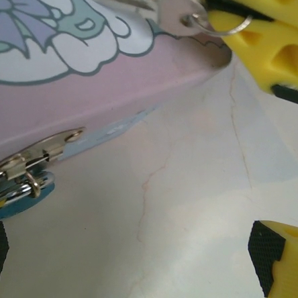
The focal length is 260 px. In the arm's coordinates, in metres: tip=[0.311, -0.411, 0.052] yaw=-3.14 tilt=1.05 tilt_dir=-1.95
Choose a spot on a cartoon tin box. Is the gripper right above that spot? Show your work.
Cartoon tin box: at (40, 77)
Going straight down, the gripper lands at: (84, 244)
Error right in the image ~ -0.046 m
Error up in the image ~ 0.022 m
Image right, in the arm's axes = (cos(yaw), sin(yaw)) = (cos(-3.14), sin(-3.14)) = (-1.000, -0.002)
Image up, in the arm's axes = (-sin(yaw), cos(yaw)) = (0.002, -1.000)
Move = error right * image right + error up * image up = -0.046 * (-1.000, -0.002) + 0.022 * (0.002, -1.000) = (0.046, -0.022) m
Goal = tip + move = (0.311, -0.411) + (0.046, -0.022) = (0.357, -0.433) m
Distance to move = sqrt(0.046**2 + (-0.022)**2) = 0.051 m
Lined up (within 0.02 m)? 0.051 >= 0.02, so no
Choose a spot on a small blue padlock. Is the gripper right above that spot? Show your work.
Small blue padlock: at (12, 196)
Going straight down, the gripper lands at: (84, 244)
Error right in the image ~ -0.039 m
Error up in the image ~ 0.010 m
Image right, in the arm's axes = (cos(yaw), sin(yaw)) = (cos(-3.14), sin(-3.14)) = (-1.000, -0.002)
Image up, in the arm's axes = (-sin(yaw), cos(yaw)) = (0.002, -1.000)
Move = error right * image right + error up * image up = -0.039 * (-1.000, -0.002) + 0.010 * (0.002, -1.000) = (0.039, -0.010) m
Goal = tip + move = (0.311, -0.411) + (0.039, -0.010) = (0.350, -0.421) m
Distance to move = sqrt(0.039**2 + (-0.010)**2) = 0.040 m
Lined up (within 0.02 m)? 0.040 >= 0.02, so no
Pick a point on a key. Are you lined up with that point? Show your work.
Key: at (124, 1)
Going straight down, the gripper lands at: (84, 244)
Error right in the image ~ -0.029 m (measured parallel to the ground, though from here the point appears right of the landing spot)
Error up in the image ~ 0.053 m
Image right, in the arm's axes = (cos(yaw), sin(yaw)) = (cos(-3.14), sin(-3.14)) = (-1.000, -0.002)
Image up, in the arm's axes = (-sin(yaw), cos(yaw)) = (0.002, -1.000)
Move = error right * image right + error up * image up = -0.029 * (-1.000, -0.002) + 0.053 * (0.002, -1.000) = (0.029, -0.053) m
Goal = tip + move = (0.311, -0.411) + (0.029, -0.053) = (0.340, -0.464) m
Distance to move = sqrt(0.029**2 + (-0.053)**2) = 0.060 m
Lined up (within 0.02 m)? 0.060 >= 0.02, so no
